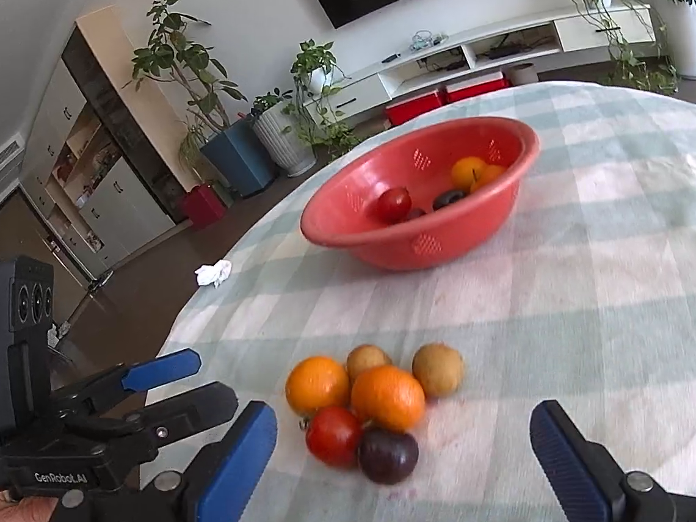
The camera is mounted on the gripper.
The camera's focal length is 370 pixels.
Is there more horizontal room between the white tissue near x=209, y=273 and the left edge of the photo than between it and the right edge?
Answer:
no
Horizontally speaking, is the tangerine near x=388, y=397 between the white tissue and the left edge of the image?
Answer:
no
